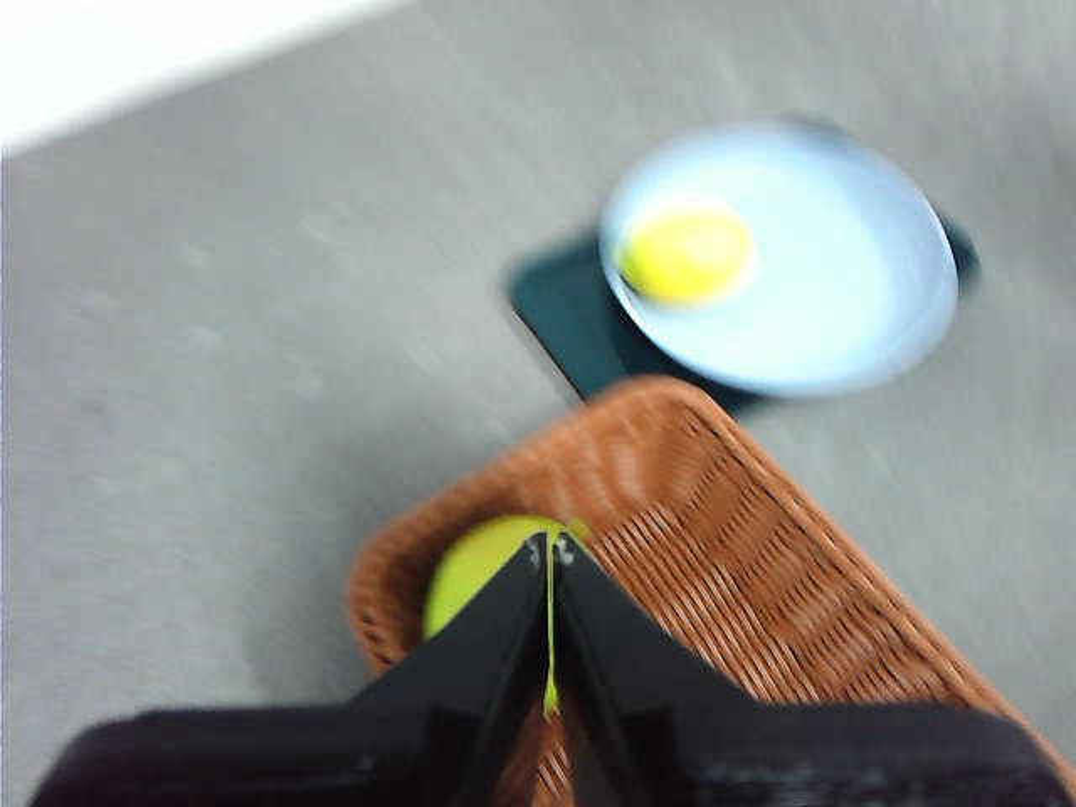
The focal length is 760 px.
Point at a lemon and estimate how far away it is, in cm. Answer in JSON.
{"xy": [688, 253], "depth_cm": 44.1}
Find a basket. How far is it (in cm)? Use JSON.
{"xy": [757, 555], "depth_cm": 36.0}
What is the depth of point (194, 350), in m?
0.491
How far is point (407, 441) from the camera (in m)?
0.447
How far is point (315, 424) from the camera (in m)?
0.456
